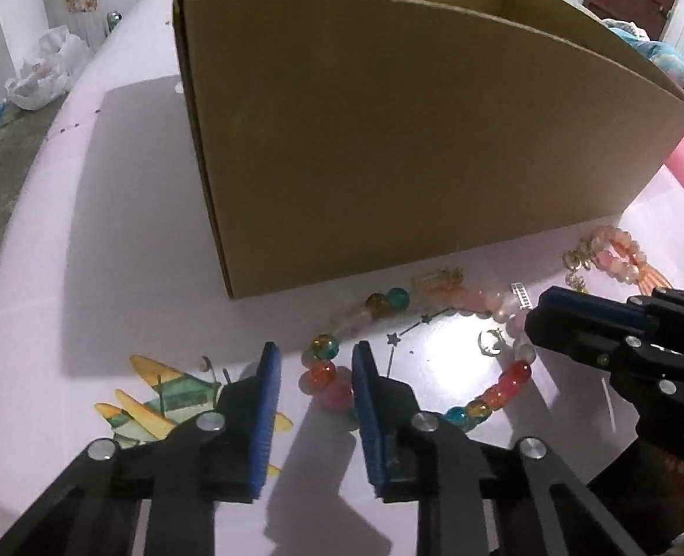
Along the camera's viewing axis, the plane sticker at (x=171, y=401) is 0.12 m out.
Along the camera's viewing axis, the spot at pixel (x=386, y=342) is 0.14 m out.
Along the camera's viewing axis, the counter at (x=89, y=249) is 0.14 m out.
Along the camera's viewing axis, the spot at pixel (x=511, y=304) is 0.16 m out.
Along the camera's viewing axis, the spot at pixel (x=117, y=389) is 0.11 m out.
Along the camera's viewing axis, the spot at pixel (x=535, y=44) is 0.08 m out.
